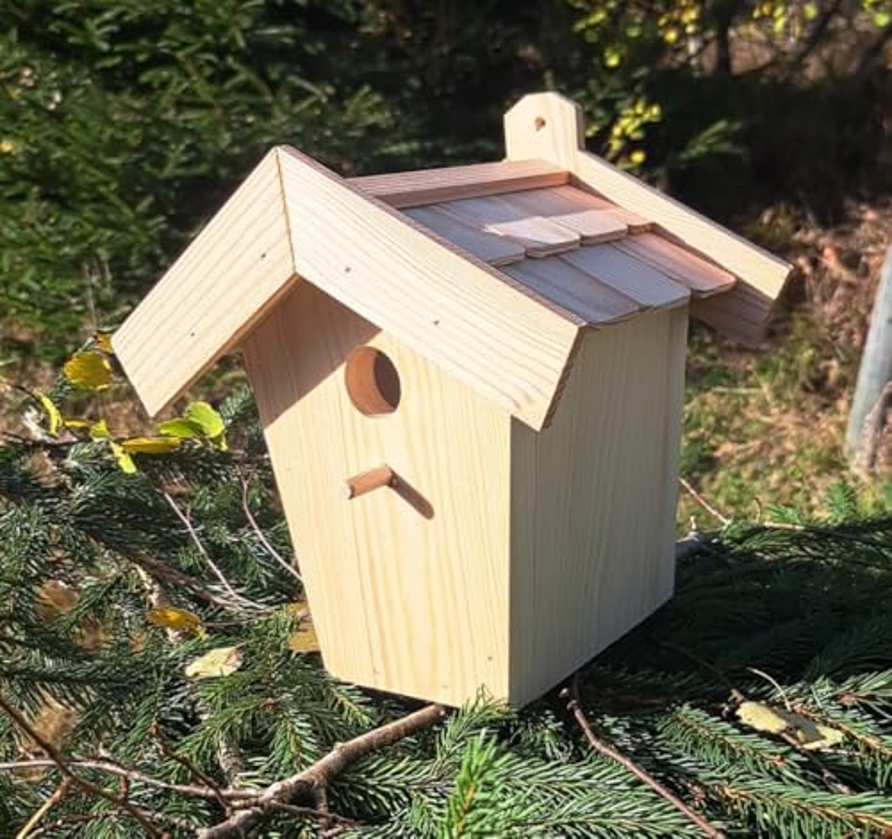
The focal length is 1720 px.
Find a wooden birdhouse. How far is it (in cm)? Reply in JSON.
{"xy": [462, 393], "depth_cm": 82.8}
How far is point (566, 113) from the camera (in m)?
0.993
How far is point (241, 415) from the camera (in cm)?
117.6
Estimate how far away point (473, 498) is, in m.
0.843
